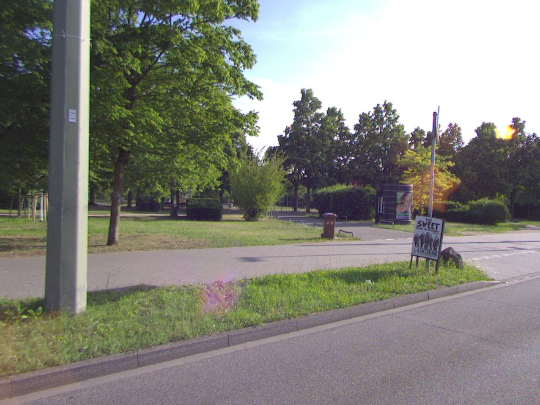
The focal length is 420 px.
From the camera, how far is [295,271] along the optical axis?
8.25 meters

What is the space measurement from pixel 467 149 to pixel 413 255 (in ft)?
159

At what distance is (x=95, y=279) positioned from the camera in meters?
6.83

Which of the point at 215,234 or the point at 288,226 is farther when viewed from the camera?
the point at 288,226

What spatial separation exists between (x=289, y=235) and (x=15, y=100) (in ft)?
31.7

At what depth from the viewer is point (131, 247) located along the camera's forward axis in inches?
416

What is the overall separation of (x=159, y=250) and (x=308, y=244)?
4655 millimetres

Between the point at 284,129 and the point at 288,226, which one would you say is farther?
the point at 284,129

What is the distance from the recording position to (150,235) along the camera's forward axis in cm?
1470

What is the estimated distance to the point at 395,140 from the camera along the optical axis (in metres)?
49.0

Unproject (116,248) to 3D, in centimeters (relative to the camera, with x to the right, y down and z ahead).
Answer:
(-372, 108, 1043)

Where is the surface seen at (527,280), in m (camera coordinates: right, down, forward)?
(5.68, 1.66, 8.92)

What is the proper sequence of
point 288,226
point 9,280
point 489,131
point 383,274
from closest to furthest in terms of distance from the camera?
point 9,280, point 383,274, point 288,226, point 489,131

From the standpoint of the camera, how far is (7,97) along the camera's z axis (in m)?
8.45

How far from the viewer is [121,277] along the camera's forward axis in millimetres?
7140

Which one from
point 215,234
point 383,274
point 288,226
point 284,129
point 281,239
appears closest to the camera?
point 383,274

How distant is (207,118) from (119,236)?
195 inches

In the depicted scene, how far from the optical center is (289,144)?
48.5 metres

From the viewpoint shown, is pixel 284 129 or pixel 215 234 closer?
pixel 215 234

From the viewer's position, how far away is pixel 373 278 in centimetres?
783

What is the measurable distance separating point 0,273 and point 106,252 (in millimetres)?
2771

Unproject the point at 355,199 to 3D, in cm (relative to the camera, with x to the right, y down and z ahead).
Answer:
(657, -20, 3176)

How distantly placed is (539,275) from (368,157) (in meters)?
46.9
